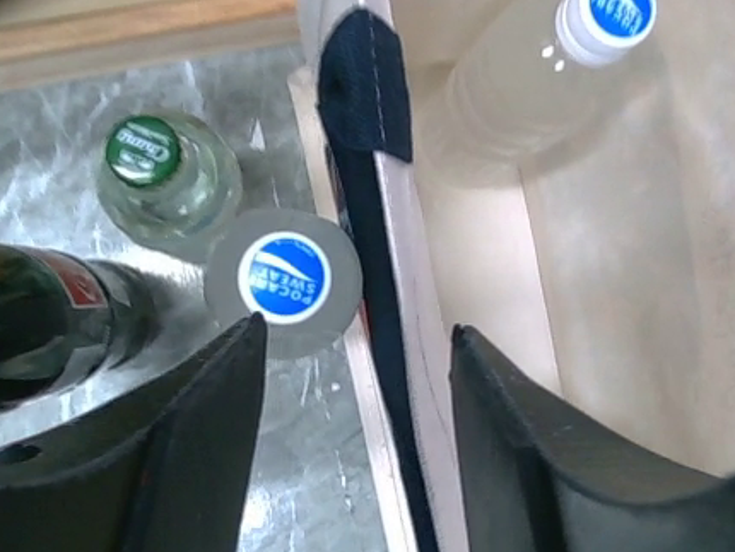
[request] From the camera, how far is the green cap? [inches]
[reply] In this image, the depth of the green cap is roughly 9.6 in.
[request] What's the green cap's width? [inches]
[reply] To grasp the green cap, the gripper must open about 1.1 in.
